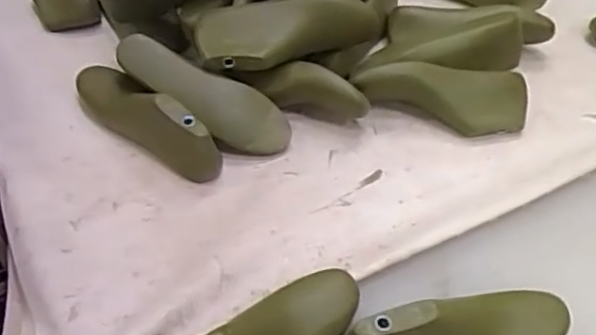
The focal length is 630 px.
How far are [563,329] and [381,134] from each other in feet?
1.113

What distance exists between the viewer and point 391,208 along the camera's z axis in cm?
78.1

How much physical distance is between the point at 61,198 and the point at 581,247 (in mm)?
613

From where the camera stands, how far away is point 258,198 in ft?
2.547

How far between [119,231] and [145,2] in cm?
33.5

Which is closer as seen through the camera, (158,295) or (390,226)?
(158,295)

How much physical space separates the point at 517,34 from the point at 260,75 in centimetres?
36.8

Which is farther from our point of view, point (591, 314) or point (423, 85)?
point (423, 85)

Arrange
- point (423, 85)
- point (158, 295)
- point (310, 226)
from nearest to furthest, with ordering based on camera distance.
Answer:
point (158, 295) < point (310, 226) < point (423, 85)

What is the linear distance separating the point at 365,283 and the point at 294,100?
0.272 metres

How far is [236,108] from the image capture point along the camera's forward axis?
0.813 metres

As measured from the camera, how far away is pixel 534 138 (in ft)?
2.847

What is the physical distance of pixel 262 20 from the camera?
32.27 inches

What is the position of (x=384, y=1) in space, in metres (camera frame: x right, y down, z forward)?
(0.133, -0.257, 0.974)

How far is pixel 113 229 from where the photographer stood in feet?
2.408

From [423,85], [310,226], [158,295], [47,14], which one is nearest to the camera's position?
[158,295]

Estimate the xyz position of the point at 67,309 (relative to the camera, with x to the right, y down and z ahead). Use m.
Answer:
(-0.244, 0.150, 0.667)

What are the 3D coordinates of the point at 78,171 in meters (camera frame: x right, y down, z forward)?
(-0.270, 0.005, 0.776)

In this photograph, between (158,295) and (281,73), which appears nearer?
(158,295)

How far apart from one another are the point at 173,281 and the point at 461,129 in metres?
0.438

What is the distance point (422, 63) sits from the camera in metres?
0.845

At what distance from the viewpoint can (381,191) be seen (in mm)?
801

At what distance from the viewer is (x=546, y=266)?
2.335 ft
